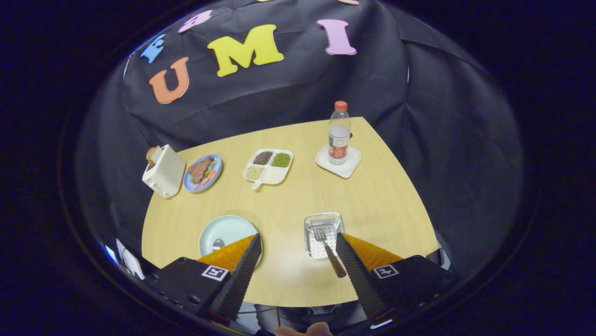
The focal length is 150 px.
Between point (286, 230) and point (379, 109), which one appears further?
point (379, 109)

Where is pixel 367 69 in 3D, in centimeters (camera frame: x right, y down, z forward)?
(35.6, -63.4, 56.3)

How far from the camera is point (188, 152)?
698 mm

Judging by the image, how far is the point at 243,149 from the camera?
63.2 centimetres

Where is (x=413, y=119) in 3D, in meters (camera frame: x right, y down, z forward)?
(0.667, -0.361, 0.657)

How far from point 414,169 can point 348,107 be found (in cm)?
62.5

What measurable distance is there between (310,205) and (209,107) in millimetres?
788

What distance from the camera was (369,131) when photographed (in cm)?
61.4

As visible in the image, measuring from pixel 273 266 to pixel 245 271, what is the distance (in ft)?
0.91

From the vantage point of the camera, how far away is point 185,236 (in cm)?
34.7

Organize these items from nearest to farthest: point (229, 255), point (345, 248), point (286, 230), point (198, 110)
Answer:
point (229, 255) < point (345, 248) < point (286, 230) < point (198, 110)

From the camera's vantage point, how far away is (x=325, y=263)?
0.28 meters

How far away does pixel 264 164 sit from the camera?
0.52 metres

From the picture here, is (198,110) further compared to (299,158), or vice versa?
(198,110)

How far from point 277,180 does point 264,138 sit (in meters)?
0.31

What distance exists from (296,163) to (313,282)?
16.72 inches

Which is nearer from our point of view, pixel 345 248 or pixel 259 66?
pixel 345 248

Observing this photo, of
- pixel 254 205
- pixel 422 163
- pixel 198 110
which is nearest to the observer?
pixel 254 205

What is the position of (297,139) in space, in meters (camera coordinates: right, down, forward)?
(-0.020, -0.154, 0.626)

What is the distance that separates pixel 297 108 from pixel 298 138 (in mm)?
263

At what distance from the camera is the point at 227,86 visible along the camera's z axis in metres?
0.58

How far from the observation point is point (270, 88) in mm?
645

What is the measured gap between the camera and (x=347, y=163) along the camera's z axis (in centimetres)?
48.2
